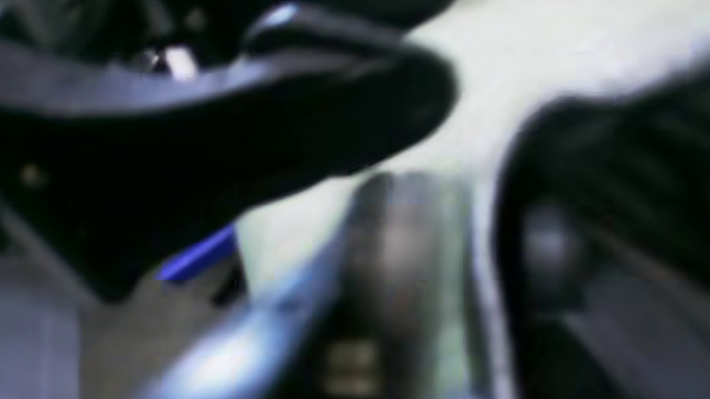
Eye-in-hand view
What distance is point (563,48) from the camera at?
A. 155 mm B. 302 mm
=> B
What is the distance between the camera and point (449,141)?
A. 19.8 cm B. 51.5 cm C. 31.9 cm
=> C
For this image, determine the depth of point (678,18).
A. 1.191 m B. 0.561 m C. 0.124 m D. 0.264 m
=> D
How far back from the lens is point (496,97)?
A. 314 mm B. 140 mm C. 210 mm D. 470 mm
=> A
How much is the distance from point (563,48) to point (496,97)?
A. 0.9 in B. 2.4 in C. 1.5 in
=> C
